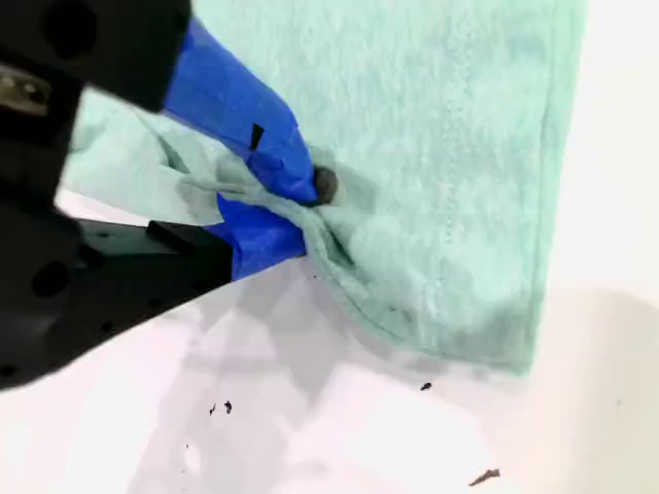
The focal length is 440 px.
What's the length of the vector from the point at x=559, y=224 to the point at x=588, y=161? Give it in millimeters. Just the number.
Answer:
16
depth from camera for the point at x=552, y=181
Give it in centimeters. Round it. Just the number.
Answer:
10
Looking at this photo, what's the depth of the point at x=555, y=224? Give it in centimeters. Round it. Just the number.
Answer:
10
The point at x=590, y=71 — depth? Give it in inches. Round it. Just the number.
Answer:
4
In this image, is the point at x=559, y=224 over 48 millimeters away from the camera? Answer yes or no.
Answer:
Yes
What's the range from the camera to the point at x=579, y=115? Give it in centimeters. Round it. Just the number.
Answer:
10
